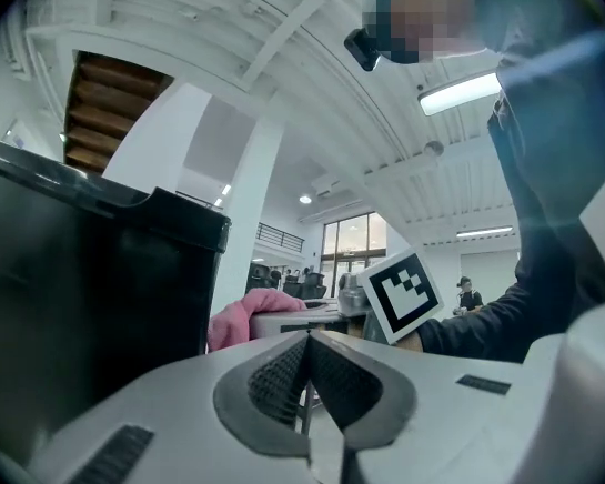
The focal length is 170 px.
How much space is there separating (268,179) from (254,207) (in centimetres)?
25.5

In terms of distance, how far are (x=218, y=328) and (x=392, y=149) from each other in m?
2.387

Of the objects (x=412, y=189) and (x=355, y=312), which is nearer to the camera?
(x=355, y=312)

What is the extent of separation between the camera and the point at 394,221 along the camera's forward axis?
3100mm

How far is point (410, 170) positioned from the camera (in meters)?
1.818

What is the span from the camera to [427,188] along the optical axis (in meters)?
2.253

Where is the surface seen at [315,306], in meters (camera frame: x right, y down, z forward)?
(0.016, 0.079, 0.195)

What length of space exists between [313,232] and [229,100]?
6718 mm

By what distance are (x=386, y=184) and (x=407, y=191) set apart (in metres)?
0.417

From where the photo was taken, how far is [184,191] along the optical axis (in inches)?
210.58

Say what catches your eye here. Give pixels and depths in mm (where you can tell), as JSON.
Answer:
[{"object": "cloth", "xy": [245, 314], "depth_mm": 142}, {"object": "fridge wall", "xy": [70, 291]}]

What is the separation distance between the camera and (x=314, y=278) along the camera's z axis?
213.5 centimetres

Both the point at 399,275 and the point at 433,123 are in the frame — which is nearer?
the point at 399,275

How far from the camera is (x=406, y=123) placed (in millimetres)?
1405

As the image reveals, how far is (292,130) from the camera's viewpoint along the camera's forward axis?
154.2 centimetres

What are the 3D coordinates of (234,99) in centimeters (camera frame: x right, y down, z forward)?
(-62.0, -131.2, 122.0)

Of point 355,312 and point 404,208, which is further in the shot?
point 404,208

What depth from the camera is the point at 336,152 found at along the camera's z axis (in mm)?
1887
